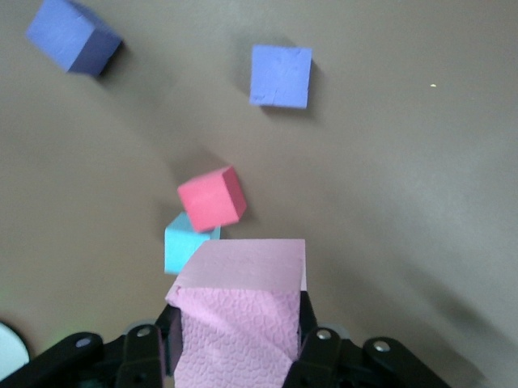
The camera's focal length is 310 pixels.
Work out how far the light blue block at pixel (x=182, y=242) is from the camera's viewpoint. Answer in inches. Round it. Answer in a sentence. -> The camera sees the light blue block at pixel (x=182, y=242) at a depth of 16 inches.
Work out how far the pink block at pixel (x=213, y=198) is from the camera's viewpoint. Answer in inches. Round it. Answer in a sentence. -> The camera sees the pink block at pixel (x=213, y=198) at a depth of 15 inches.
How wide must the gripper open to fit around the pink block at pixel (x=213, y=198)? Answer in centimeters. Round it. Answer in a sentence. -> Edge to edge, the pink block at pixel (x=213, y=198) spans 8 centimeters.
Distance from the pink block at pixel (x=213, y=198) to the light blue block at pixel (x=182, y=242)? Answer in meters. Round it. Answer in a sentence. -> Between the light blue block at pixel (x=182, y=242) and the pink block at pixel (x=213, y=198), the distance is 0.07 meters.
